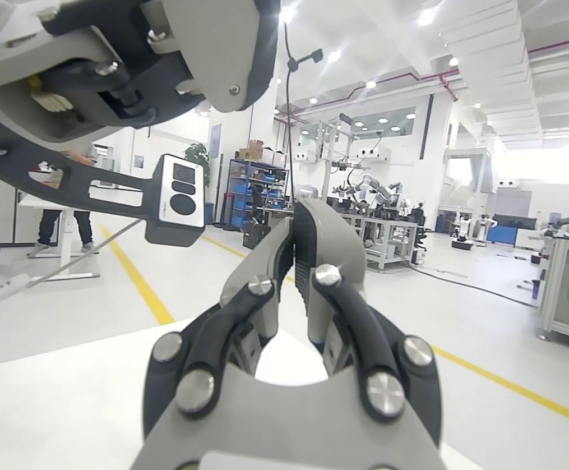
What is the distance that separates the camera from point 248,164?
5.369 meters

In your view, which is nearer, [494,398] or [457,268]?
[494,398]

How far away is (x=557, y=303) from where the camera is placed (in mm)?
2226

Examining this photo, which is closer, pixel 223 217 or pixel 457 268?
pixel 457 268

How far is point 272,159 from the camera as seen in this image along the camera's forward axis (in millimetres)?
5733

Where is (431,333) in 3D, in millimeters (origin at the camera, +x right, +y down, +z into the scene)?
(1233, 815, 2117)

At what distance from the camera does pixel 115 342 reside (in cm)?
47.4

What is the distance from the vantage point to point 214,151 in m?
5.749

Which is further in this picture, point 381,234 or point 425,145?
point 425,145

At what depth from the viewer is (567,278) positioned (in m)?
2.168

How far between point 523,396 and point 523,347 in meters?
0.802

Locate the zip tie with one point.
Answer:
(287, 123)

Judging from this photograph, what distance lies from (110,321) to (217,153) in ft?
15.086

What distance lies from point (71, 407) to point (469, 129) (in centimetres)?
893.2

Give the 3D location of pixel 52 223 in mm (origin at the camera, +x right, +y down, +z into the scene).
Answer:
(-2501, -141, 2790)

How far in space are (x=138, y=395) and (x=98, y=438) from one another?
0.208 ft

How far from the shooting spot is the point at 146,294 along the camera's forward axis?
2.203 m

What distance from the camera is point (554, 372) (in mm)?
1791
